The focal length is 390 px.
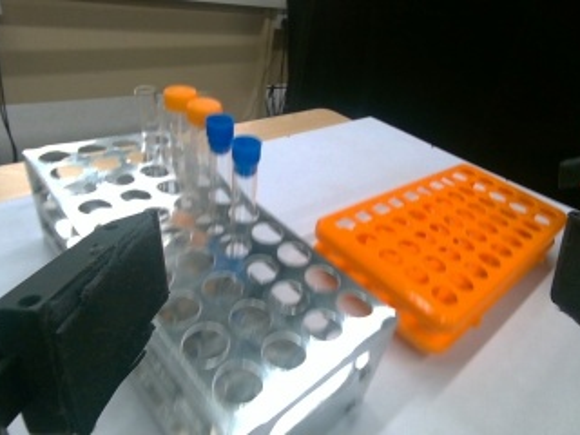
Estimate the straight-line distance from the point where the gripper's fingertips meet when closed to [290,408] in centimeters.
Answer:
8.4

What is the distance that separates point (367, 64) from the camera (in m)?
1.40

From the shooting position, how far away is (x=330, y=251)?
0.962 feet

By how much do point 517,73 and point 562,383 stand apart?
1.01 metres

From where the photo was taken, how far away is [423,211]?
0.33m

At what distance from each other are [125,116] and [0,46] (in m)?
0.69

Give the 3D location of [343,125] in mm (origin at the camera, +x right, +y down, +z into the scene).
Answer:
(85, -144, 616)

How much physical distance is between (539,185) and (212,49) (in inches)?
52.90

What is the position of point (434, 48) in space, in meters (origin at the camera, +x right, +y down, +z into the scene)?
(0.448, -0.527, 1.189)

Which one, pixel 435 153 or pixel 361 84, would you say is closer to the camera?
pixel 435 153

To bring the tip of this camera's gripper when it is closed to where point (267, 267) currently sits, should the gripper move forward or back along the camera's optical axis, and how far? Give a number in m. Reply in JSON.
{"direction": "forward", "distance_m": 0.098}

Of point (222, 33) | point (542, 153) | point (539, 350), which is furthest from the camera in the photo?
point (222, 33)

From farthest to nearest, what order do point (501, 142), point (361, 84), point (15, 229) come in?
point (361, 84)
point (501, 142)
point (15, 229)

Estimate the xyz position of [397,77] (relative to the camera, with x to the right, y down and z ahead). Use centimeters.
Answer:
(36.8, -47.8, 131.4)

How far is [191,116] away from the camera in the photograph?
0.779 ft

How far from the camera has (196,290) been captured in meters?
0.19

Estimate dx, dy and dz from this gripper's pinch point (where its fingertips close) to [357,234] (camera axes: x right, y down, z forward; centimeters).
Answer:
(3.3, 1.1, 17.9)

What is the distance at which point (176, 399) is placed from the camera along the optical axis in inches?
6.92

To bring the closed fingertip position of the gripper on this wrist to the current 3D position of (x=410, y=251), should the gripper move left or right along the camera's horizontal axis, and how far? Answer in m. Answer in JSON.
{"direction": "right", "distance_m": 0.072}

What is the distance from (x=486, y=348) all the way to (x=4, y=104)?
1544mm

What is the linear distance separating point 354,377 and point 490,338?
0.15 m

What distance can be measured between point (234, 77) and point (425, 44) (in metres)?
0.91

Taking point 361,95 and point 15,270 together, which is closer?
point 15,270

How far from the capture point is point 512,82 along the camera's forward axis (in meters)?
1.03

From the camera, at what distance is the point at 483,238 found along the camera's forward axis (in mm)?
314

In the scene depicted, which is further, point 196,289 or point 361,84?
point 361,84

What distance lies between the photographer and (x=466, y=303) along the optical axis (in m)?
0.24
